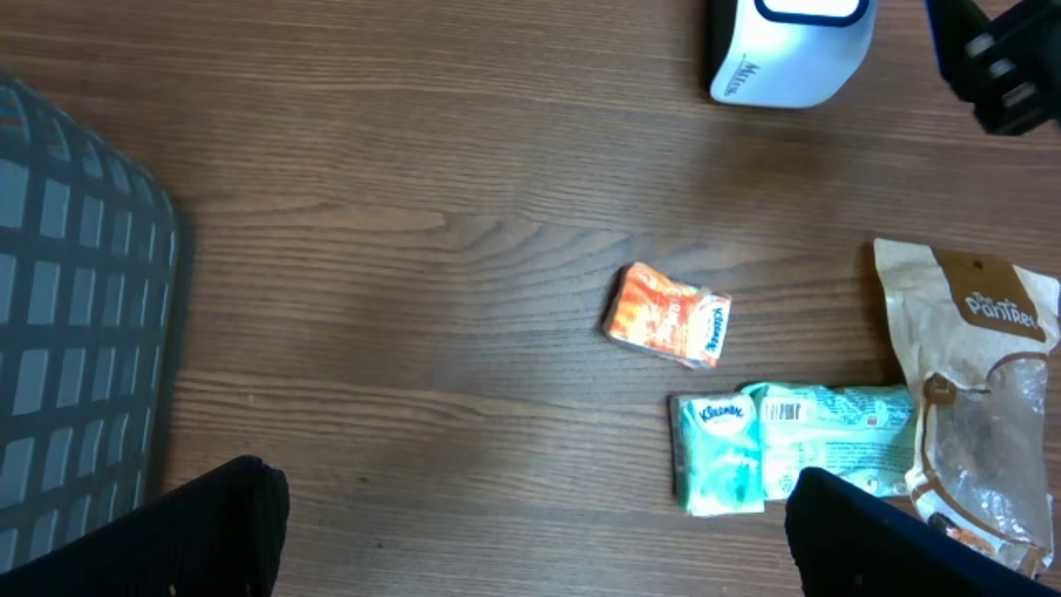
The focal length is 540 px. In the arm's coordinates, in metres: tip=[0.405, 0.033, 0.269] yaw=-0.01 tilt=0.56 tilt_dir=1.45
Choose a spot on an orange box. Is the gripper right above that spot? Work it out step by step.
Orange box: at (668, 317)
Spot straight below the gripper: (503, 390)
Offset right in the picture ≈ 0.106 m
Offset up in the picture ≈ 0.050 m
Picture right, in the arm's axes = (cos(yaw), sin(yaw)) = (cos(-0.01), sin(-0.01)) = (1.000, -0.010)
Picture up, in the arm's axes = (-sin(yaw), cos(yaw)) = (0.010, 1.000)
Move = offset right × picture right + offset up × picture up = 0.106 × (1.000, -0.010) + 0.050 × (0.010, 1.000) = (0.106, 0.049) m
Target = tip + move = (0.405, 0.033) + (0.106, 0.049) = (0.511, 0.082) m
Length of the move = √(0.106² + 0.049²) = 0.117 m
Lined up (within 0.02 m)? 0.117 ≥ 0.02, so no
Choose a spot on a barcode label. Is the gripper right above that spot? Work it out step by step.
Barcode label: at (783, 412)
Spot straight below the gripper: (503, 390)
Offset right in the picture ≈ 0.184 m
Offset up in the picture ≈ -0.011 m
Picture right, in the arm's axes = (cos(yaw), sin(yaw)) = (cos(-0.01), sin(-0.01)) = (1.000, -0.010)
Picture up, in the arm's axes = (-sin(yaw), cos(yaw)) = (0.010, 1.000)
Move = offset right × picture right + offset up × picture up = 0.184 × (1.000, -0.010) + (-0.011) × (0.010, 1.000) = (0.184, -0.013) m
Target = tip + move = (0.405, 0.033) + (0.184, -0.013) = (0.589, 0.020) m
Length of the move = √(0.184² + (-0.013)²) = 0.184 m
Lined up (within 0.02 m)? 0.184 ≥ 0.02, so no
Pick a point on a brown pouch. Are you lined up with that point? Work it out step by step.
Brown pouch: at (970, 305)
Spot straight below the gripper: (503, 390)
Offset right in the picture ≈ 0.309 m
Offset up in the picture ≈ 0.059 m
Picture right, in the arm's axes = (cos(yaw), sin(yaw)) = (cos(-0.01), sin(-0.01)) = (1.000, -0.010)
Picture up, in the arm's axes = (-sin(yaw), cos(yaw)) = (0.010, 1.000)
Move = offset right × picture right + offset up × picture up = 0.309 × (1.000, -0.010) + 0.059 × (0.010, 1.000) = (0.310, 0.056) m
Target = tip + move = (0.405, 0.033) + (0.310, 0.056) = (0.715, 0.089) m
Length of the move = √(0.310² + 0.056²) = 0.315 m
Lined up (within 0.02 m)? 0.315 ≥ 0.02, so no
